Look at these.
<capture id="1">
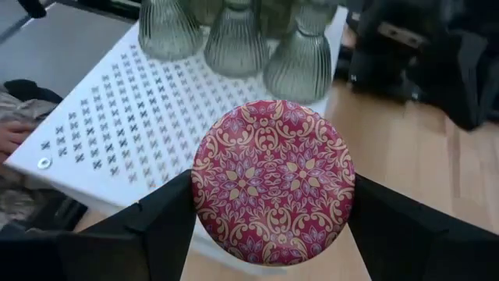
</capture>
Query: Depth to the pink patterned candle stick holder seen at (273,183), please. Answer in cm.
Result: ~9.3 cm
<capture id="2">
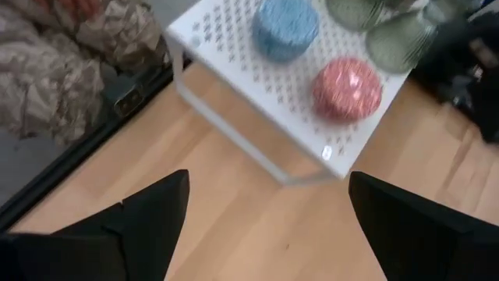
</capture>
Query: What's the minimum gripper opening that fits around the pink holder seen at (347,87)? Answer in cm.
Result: ~6.4 cm
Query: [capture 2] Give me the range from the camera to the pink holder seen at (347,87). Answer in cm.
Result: ~22.7 cm
